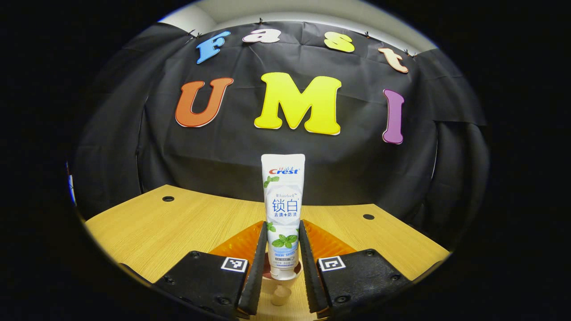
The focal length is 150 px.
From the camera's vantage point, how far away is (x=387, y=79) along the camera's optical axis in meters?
0.484

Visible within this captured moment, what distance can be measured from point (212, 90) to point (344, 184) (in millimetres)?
804

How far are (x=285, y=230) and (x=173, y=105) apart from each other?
812 mm

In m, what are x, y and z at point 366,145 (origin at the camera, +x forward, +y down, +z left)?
(0.574, -0.098, -0.376)

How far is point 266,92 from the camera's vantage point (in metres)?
0.538

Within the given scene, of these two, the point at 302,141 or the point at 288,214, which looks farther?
the point at 302,141

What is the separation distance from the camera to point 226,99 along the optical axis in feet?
1.773

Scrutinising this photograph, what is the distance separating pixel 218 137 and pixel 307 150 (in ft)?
1.256

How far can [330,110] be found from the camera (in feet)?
1.813

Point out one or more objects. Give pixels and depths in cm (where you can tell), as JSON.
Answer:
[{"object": "beige cup", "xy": [279, 294]}, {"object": "white toothpaste tube", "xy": [283, 195], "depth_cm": 11.7}]

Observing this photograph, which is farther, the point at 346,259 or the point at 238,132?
the point at 238,132

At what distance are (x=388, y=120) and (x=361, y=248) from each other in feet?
2.110

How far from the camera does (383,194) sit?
0.628 meters

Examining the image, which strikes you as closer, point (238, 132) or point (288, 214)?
point (288, 214)

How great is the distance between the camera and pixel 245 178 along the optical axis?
593mm

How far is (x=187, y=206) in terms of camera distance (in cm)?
44.4

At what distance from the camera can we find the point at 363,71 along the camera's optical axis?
1.621 feet

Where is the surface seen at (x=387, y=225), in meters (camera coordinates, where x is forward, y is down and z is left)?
(0.434, 0.297, -0.441)
